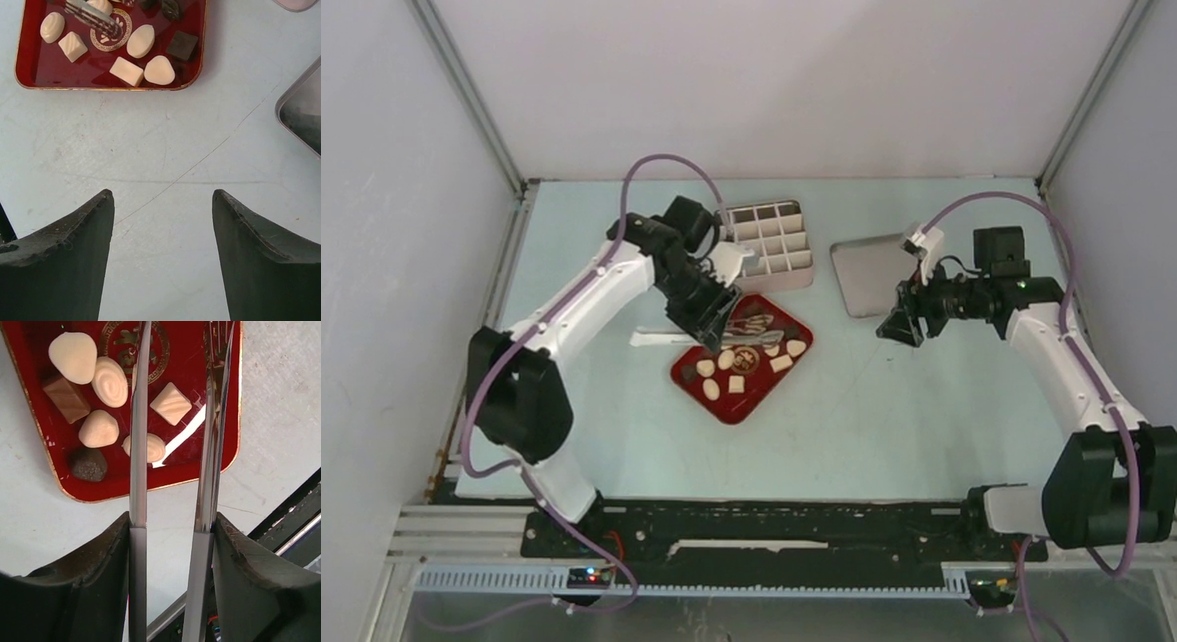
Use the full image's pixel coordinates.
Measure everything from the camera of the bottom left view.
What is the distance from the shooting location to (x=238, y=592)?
8.8cm

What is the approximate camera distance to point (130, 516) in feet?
0.417

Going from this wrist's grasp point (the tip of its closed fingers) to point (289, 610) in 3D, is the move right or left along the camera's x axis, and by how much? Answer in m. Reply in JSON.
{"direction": "right", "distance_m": 0.017}

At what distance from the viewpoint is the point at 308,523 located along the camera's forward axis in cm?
38.1

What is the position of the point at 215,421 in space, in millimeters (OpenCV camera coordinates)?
(24, -26, 125)

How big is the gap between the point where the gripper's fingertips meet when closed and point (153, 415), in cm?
13.2

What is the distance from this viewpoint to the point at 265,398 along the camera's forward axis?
27.4cm

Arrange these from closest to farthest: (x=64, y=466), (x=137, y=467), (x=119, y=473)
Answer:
(x=137, y=467) < (x=64, y=466) < (x=119, y=473)

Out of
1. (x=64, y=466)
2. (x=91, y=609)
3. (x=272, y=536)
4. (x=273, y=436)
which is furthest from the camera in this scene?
(x=272, y=536)

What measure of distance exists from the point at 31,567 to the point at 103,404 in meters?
0.195

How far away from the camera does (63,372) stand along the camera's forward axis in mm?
207

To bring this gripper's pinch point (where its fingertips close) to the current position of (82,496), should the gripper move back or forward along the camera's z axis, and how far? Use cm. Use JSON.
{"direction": "forward", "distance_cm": 11.3}

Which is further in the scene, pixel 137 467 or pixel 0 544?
pixel 0 544

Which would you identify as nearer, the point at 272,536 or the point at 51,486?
the point at 51,486

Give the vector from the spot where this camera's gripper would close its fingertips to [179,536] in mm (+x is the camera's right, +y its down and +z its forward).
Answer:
(16, 47, 191)

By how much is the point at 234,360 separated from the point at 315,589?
8.96 inches

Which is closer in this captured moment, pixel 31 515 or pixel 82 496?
pixel 82 496

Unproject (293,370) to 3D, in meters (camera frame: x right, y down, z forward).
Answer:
(0.127, -0.105, 0.265)

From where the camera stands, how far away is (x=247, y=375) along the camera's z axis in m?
0.258

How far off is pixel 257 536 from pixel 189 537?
98 millimetres

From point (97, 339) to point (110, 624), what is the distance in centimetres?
19.7

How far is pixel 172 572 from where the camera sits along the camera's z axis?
0.370 metres

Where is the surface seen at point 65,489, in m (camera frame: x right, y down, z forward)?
(-0.082, 0.007, 0.254)

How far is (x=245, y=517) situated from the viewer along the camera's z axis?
349mm

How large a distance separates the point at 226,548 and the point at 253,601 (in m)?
0.036

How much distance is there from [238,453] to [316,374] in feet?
0.349

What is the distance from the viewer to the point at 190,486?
0.307m
